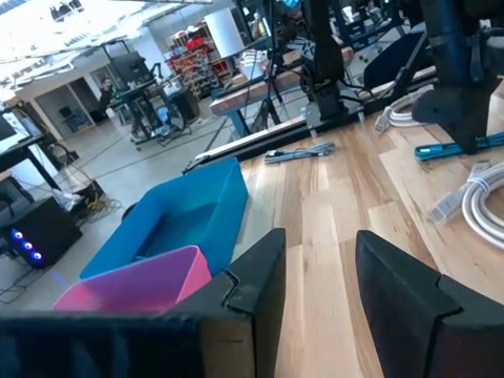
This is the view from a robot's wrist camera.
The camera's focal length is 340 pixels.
Quick one: fingertip distance to the pink bin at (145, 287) in inches? -> around 14.4 in
